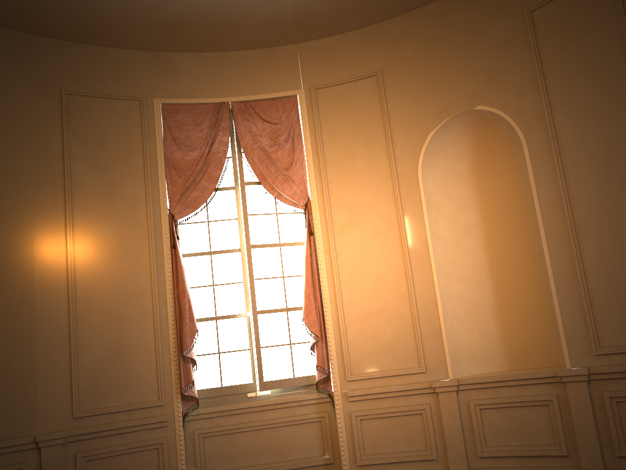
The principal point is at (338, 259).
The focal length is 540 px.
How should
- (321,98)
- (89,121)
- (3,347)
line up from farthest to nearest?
(321,98), (89,121), (3,347)

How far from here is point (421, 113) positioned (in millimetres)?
4913

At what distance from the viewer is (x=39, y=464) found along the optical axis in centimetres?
408

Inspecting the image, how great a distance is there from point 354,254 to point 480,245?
3.81 feet

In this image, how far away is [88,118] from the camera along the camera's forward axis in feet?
15.8

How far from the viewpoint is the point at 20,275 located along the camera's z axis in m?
4.28

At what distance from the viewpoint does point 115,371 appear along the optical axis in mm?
4484

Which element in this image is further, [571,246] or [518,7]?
[518,7]

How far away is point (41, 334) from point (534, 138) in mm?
4216

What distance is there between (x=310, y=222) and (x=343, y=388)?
5.04 feet

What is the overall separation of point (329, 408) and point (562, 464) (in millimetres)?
1999

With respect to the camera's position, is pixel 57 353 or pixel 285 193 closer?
pixel 57 353

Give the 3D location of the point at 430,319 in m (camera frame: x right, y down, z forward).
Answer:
(0.79, 0.51, 4.66)

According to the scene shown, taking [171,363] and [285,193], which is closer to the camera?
[171,363]

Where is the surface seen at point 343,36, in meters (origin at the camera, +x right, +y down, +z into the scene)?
(0.05, -2.17, 5.28)

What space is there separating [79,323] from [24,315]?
1.31 feet

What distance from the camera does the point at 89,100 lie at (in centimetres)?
486

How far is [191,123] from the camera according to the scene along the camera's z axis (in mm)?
5104

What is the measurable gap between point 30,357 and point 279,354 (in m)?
2.00

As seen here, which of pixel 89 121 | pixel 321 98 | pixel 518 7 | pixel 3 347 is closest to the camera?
pixel 3 347

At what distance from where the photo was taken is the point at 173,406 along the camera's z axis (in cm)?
460

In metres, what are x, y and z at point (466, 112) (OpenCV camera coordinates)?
(1.12, -1.29, 4.75)

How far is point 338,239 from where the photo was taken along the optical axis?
4980 mm
